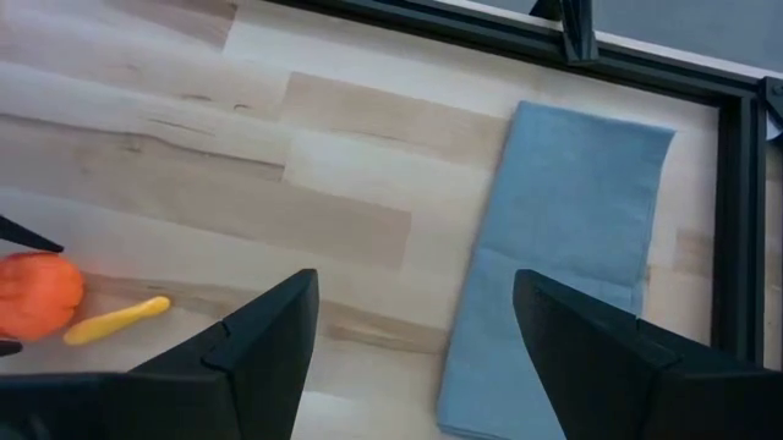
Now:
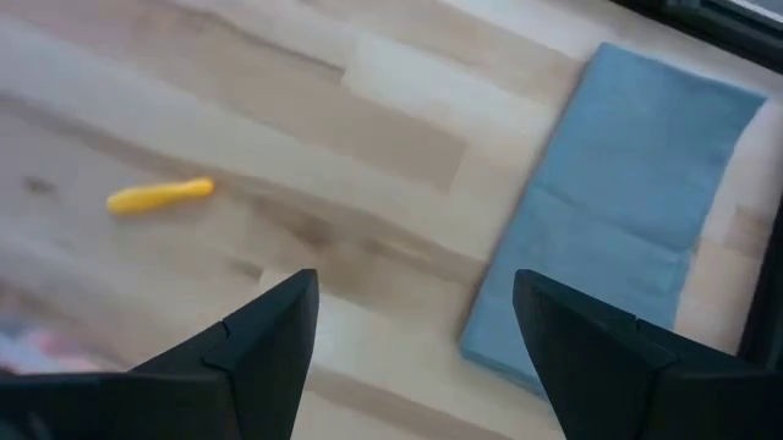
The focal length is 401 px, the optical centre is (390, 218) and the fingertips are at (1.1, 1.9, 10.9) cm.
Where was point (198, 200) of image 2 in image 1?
[156, 318]
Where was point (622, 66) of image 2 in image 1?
[542, 121]
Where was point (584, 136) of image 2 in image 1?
[519, 191]
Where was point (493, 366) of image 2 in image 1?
[469, 435]
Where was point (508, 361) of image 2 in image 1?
[483, 427]
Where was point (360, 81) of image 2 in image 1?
[300, 174]
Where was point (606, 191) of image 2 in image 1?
[549, 240]
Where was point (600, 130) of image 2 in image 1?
[533, 183]
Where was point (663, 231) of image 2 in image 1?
[611, 268]
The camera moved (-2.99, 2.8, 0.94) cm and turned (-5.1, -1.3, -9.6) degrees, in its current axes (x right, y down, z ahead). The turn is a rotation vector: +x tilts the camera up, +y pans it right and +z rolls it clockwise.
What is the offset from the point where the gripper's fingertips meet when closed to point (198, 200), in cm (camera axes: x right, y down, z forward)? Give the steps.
In image 1: (156, 318)
Lens distortion: small
Corrected for the turn = (156, 318) rotated by (5.1, 1.3, 9.6) degrees = (161, 242)
Disparity in y = 242 - 200 = 42 px
Pixels from centre = 242 - 218 = 24 px
Depth = (focal length × move down - pixels from centre × move ahead) / disparity = (401 × 2.8 - 24 × 0.94) / 42 = (1122.8 - 22.56) / 42 = 1100.24 / 42 = 26.2 cm
Right of the camera ≈ -12.7 cm
Down from the camera ≈ -1.2 cm
From the fingertips = (right, down, depth) - fingertips = (-12.7, -1.2, 26.2) - (1.1, 1.9, 10.9) = (-13.8, -3.1, 15.3) cm
Would the fingertips close on that exact spot? no
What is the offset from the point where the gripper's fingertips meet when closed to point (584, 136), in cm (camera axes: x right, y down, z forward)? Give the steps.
In image 1: (519, 191)
Lens distortion: small
Corrected for the turn = (519, 191) rotated by (5.1, 1.3, 9.6) degrees = (536, 178)
Disparity in x = 536 - 584 = -48 px
Pixels from centre = 536 - 390 = 146 px
Depth = (focal length × move right - pixels from centre × move ahead) / disparity = (401 × (-2.99) - 146 × 0.94) / (-48) = (-1198.99 - 137.24) / (-48) = -1336.23 / (-48) = 27.8 cm
Right of the camera = (x - centre x) × depth / focal length = (584 - 390) × 27.8 / 401 = 13.4 cm
Down from the camera = (y - centre y) × depth / focal length = (136 - 218) × 27.8 / 401 = -5.7 cm
From the fingertips = (right, down, depth) - fingertips = (13.4, -5.7, 27.8) - (1.1, 1.9, 10.9) = (12.3, -7.6, 16.9) cm
Would the fingertips close on that exact spot? no
